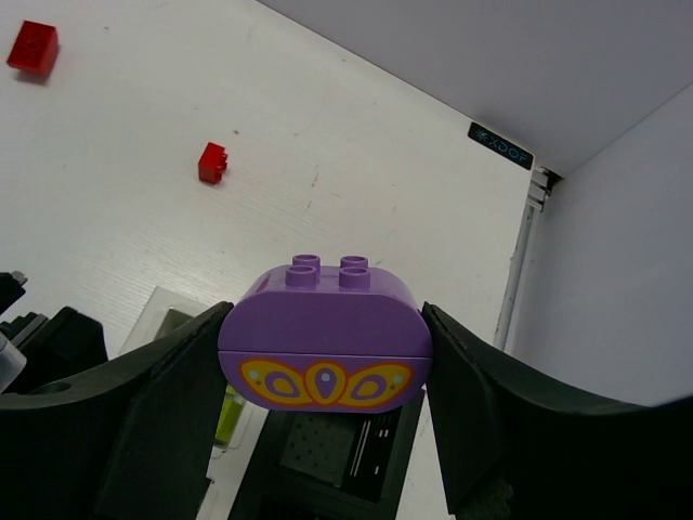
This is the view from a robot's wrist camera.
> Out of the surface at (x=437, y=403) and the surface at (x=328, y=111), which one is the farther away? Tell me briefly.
My answer is the surface at (x=328, y=111).
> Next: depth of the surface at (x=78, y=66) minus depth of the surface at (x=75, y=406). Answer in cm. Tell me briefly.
43 centimeters, approximately.
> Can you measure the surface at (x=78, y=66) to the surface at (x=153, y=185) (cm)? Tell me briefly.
roughly 18 centimeters
